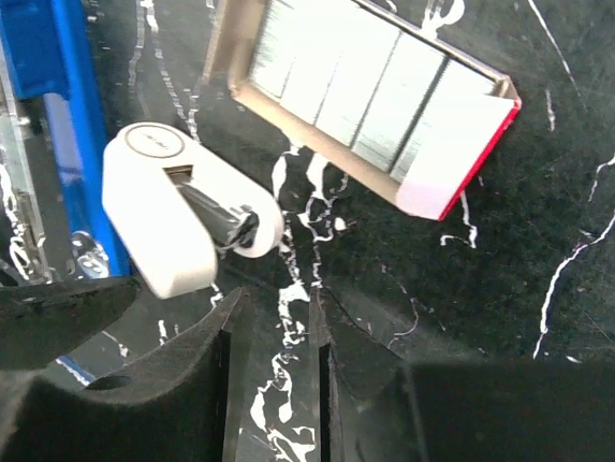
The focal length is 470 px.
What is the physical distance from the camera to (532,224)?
0.401 ft

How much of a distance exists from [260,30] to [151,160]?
56mm

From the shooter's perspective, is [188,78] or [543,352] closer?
[543,352]

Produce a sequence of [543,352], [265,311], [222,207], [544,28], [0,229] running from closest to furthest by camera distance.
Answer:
[544,28] < [543,352] < [222,207] < [265,311] < [0,229]

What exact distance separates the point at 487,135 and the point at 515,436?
87 mm

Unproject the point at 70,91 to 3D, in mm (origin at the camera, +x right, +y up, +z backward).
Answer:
(-97, 56, -188)

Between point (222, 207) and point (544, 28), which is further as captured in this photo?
point (222, 207)

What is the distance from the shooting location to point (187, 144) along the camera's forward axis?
0.562 ft

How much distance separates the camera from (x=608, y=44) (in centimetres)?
9.9

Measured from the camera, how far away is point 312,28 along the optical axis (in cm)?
12.5

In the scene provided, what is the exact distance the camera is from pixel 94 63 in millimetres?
187

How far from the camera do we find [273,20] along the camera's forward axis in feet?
0.43

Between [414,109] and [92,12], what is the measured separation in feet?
0.44

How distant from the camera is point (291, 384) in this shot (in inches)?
8.17

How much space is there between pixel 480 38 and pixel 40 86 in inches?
6.25

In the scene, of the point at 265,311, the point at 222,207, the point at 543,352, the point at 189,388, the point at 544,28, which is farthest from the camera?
the point at 265,311

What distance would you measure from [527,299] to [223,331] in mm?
85

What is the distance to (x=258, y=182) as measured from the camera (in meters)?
0.17

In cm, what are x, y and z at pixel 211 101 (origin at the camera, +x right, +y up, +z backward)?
(-3.3, 4.5, -16.3)

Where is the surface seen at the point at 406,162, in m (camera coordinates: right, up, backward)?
(0.027, 0.018, -0.127)

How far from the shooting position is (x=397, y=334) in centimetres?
16.2

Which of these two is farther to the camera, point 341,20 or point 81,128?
point 81,128

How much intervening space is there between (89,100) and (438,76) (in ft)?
0.48
